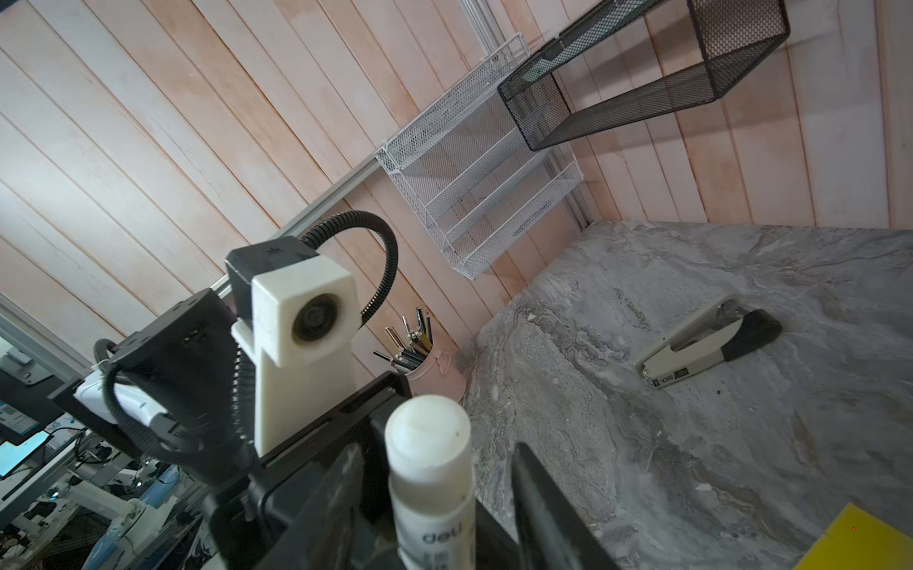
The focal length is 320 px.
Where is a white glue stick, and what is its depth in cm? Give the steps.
Location: (426, 434)
Edge pixels: (389, 486), (473, 481)
Apparent size = sqrt((473 - 389)**2 + (486 - 481)**2) = 84 px
Physical size ~ 2.1 cm
Distance = focal length * physical size / apparent size = 320 * 2.1 / 84 = 8.0 cm
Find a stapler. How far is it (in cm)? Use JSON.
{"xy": [724, 331], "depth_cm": 37.8}
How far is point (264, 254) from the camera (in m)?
0.122
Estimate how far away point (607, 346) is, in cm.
49.8
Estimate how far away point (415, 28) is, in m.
0.674
